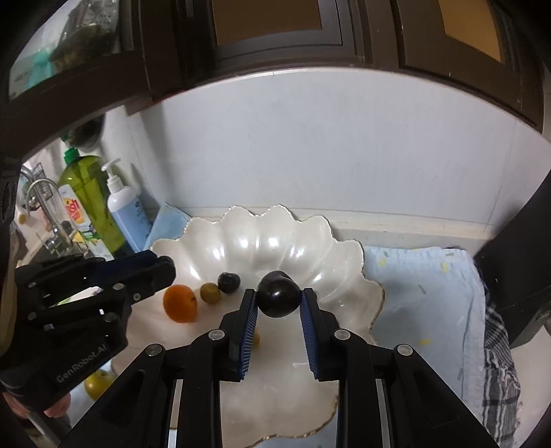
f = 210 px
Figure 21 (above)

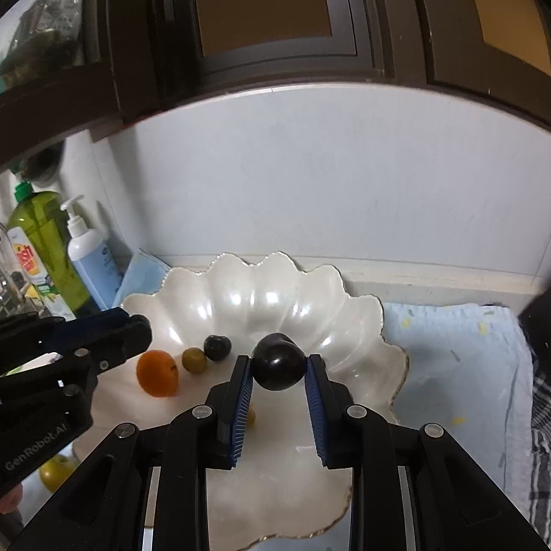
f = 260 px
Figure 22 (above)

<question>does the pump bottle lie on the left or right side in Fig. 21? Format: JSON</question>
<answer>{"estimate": "left"}</answer>
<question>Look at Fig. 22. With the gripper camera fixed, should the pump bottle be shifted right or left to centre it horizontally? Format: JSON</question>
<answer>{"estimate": "right"}</answer>
